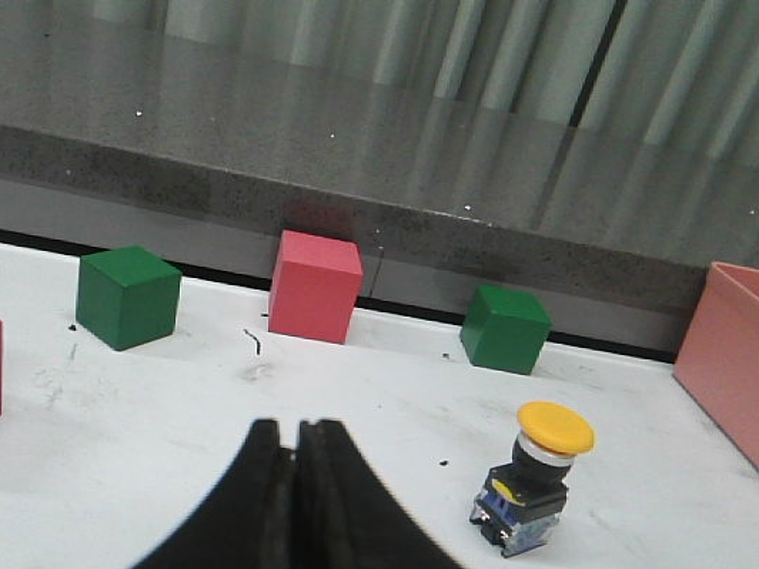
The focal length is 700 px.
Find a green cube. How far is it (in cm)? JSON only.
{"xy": [127, 295], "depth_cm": 43.8}
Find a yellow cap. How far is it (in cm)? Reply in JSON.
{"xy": [552, 427], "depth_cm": 34.6}
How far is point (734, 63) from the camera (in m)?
1.12
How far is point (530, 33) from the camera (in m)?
1.08
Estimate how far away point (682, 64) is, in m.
1.09
